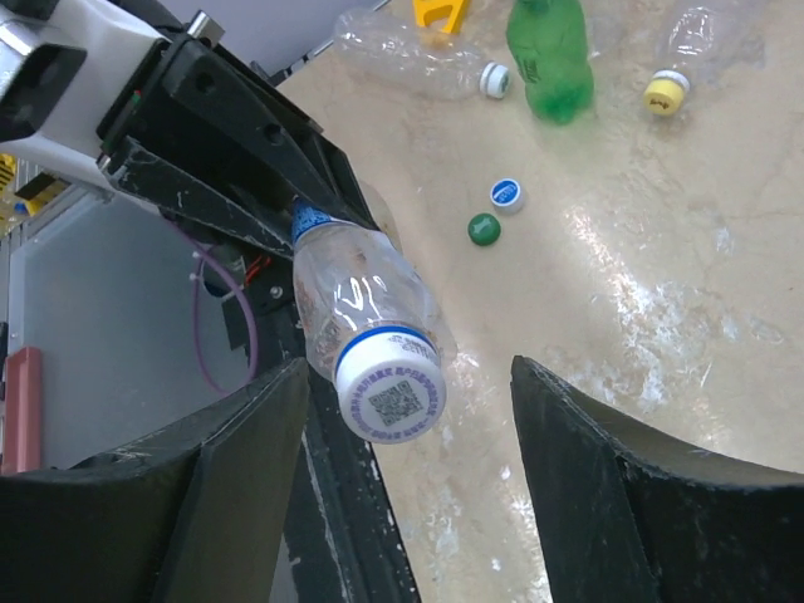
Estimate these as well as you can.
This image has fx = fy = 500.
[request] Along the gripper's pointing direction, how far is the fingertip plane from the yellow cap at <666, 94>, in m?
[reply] 0.303 m forward.
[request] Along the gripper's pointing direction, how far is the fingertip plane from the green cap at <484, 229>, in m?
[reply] 0.271 m forward.
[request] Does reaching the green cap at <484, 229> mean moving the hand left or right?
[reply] Right, I think.
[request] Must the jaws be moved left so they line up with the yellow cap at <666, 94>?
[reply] nope
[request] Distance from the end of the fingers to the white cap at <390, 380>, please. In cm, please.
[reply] 2.3 cm away.
